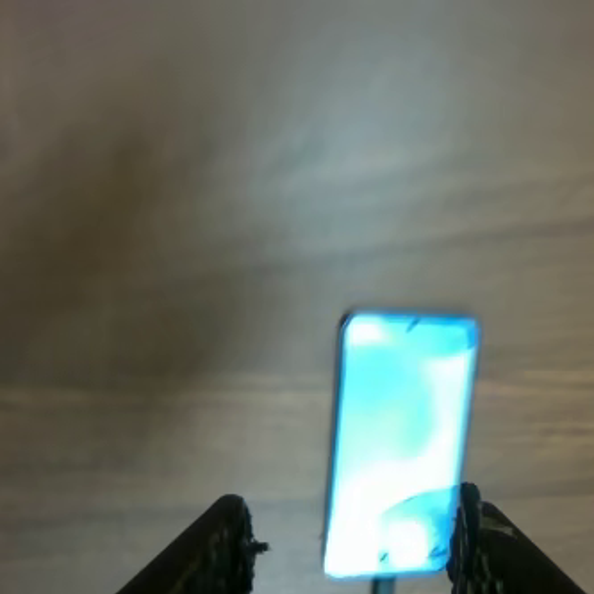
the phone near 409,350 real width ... 7.6 centimeters
